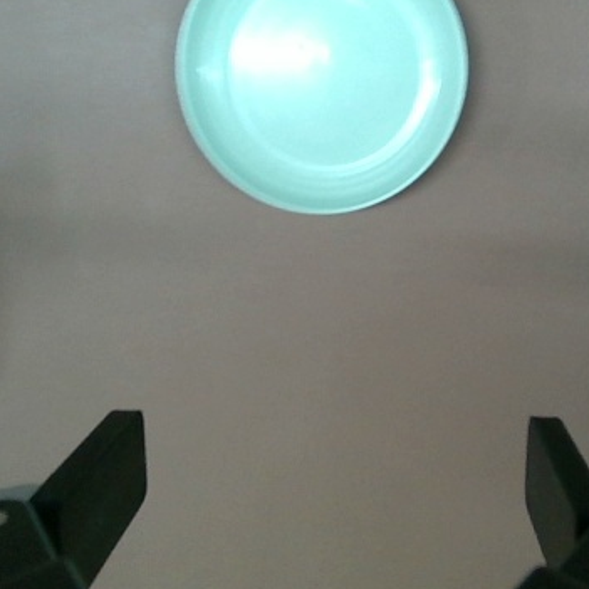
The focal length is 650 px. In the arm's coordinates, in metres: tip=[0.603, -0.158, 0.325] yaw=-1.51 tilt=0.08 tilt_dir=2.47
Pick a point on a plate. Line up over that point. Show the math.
Plate: pixel (323, 66)
Where the gripper would land: (389, 223)
Error right in the picture ≈ -0.045 m
Error up in the picture ≈ 0.117 m
Picture right, in the arm's axes = (cos(yaw), sin(yaw)) = (cos(-1.51), sin(-1.51)) = (0.061, -0.998)
Picture up, in the arm's axes = (-sin(yaw), cos(yaw)) = (0.998, 0.061)
Move = error right * picture right + error up * picture up = -0.045 * (0.061, -0.998) + 0.117 * (0.998, 0.061) = (0.114, 0.052) m
Target = tip + move = (0.603, -0.158) + (0.114, 0.052) = (0.717, -0.106) m
Distance to move = sqrt(0.114^2 + 0.052^2) = 0.125 m
Lined up before moving (within 0.02 m)? 0.125 >= 0.02, so no
